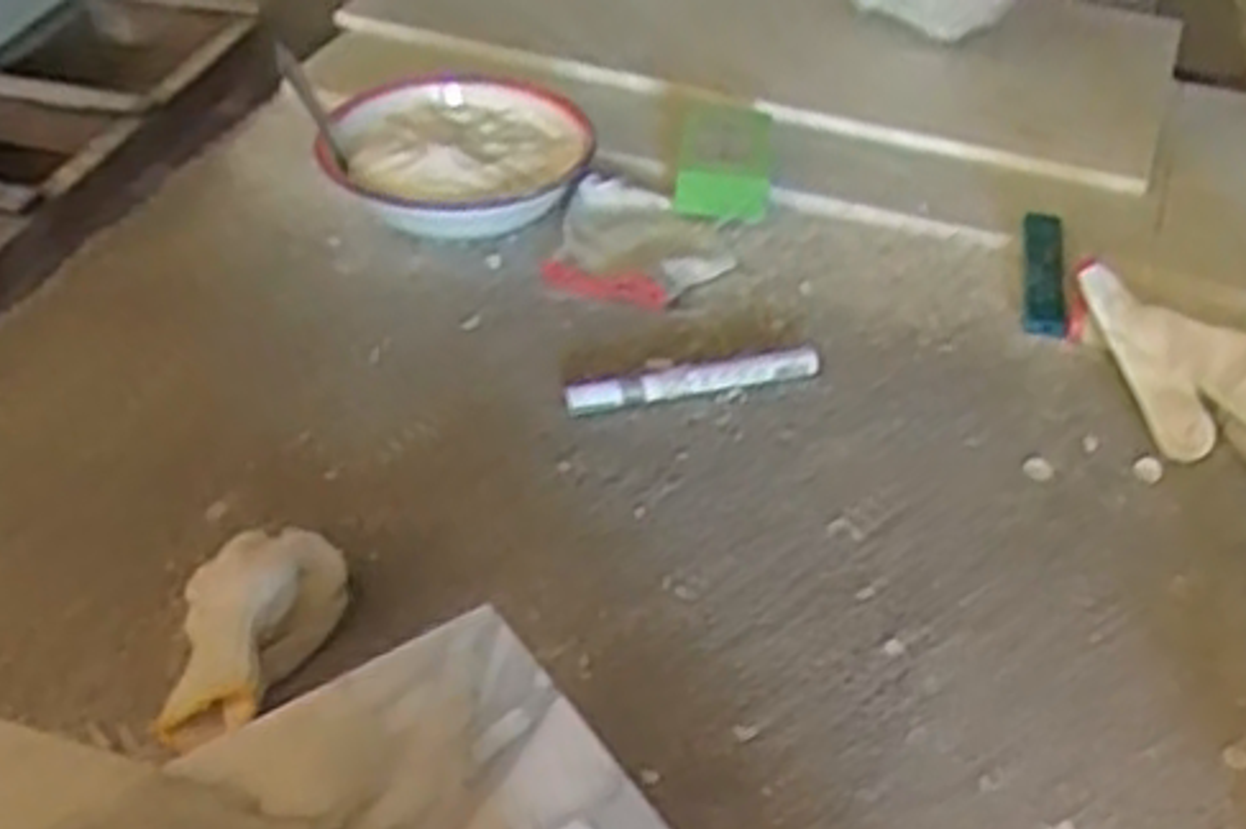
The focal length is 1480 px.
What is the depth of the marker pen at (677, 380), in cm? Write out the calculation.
Edge pixels: (564, 400), (820, 361)
Real size across the line of sight ≈ 14.1 cm
Size in the image = √((820 − 564)² + (400 − 361)²) = 259 px
Depth = focal length × real size ÷ size in the image = 1480 × 14.1 ÷ 259 = 80.6 cm
